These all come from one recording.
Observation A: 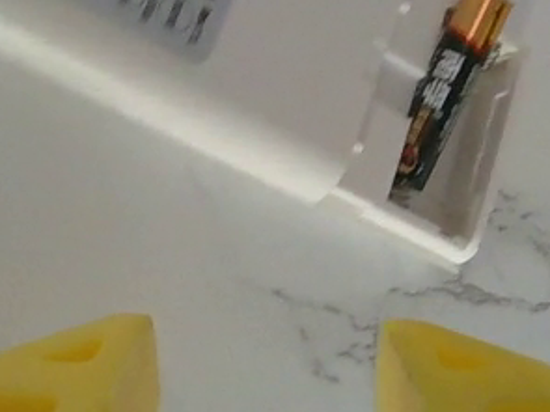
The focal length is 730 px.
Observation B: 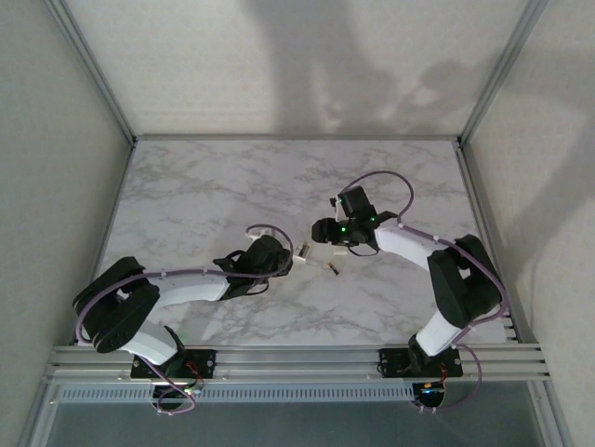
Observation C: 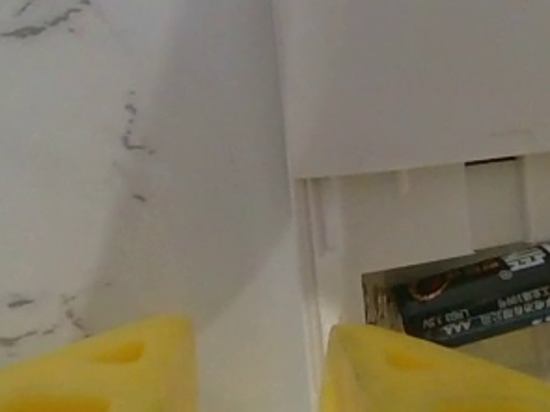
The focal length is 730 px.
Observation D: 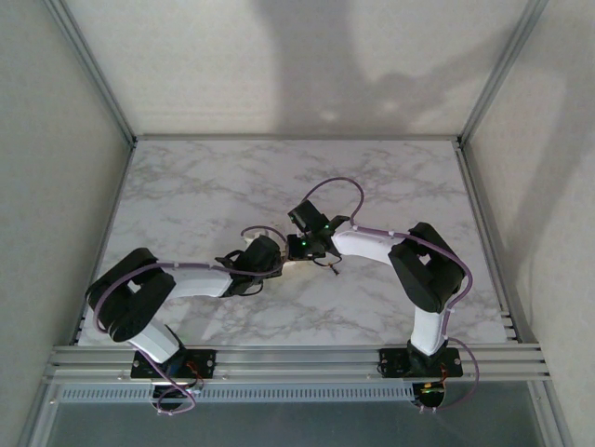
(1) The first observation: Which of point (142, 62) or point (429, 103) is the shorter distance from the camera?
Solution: Point (142, 62)
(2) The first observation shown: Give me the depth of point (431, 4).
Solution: Approximately 148 mm
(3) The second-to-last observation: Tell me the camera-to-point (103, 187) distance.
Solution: Approximately 95 mm
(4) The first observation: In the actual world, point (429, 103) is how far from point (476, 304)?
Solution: Approximately 51 mm
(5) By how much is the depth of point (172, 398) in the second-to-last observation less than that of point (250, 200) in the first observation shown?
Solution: 61 mm
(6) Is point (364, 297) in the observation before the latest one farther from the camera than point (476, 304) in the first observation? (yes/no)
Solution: No
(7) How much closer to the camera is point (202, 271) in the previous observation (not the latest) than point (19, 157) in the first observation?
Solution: 24 mm
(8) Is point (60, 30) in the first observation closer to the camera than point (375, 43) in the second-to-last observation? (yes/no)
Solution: No
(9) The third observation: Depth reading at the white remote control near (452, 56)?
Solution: Approximately 93 mm
